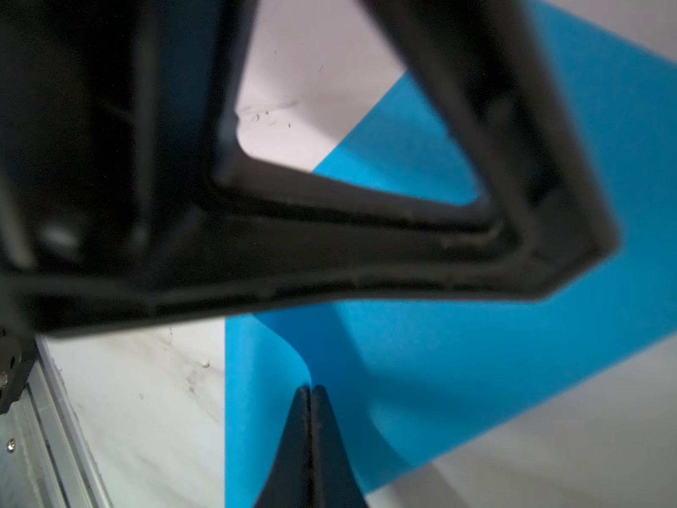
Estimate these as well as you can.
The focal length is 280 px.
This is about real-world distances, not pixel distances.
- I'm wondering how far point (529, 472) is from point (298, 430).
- My estimate is 6.6 centimetres.
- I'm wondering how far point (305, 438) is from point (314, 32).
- My estimate is 14.1 centimetres.
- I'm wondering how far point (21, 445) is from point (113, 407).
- My estimate is 12.8 centimetres.
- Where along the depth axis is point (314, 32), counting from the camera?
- It's roughly 11.9 centimetres from the lens.
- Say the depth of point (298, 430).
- 7.4 centimetres, roughly.
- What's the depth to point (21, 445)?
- 20.1 centimetres or so.
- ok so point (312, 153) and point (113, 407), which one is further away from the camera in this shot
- Point (113, 407) is farther.
